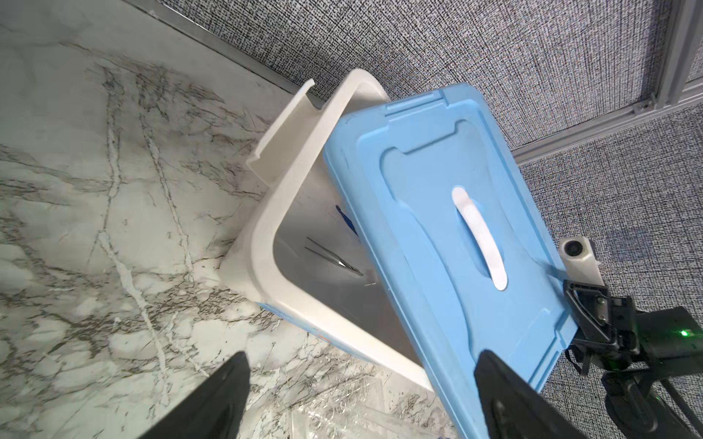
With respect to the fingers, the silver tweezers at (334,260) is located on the left.
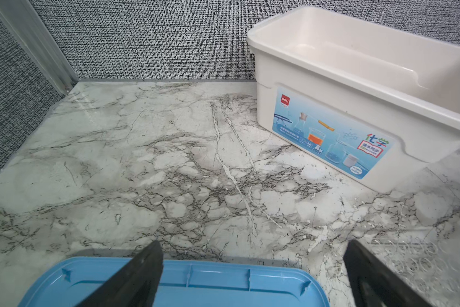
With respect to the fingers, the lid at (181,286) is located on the left.
